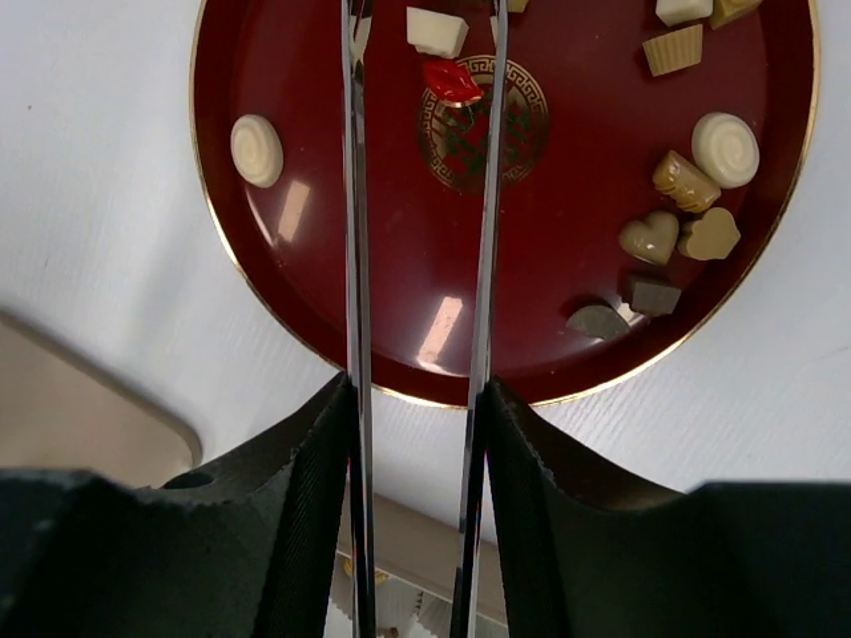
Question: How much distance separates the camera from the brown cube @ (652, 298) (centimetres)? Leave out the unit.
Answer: 26.2

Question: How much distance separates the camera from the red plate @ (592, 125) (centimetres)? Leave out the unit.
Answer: 26.5

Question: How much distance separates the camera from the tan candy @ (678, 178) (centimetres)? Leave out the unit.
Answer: 24.8

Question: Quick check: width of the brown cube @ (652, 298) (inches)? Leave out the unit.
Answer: 1.0

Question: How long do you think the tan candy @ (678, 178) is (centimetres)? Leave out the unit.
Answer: 3.1

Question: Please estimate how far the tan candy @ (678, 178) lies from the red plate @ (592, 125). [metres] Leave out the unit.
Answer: 0.051

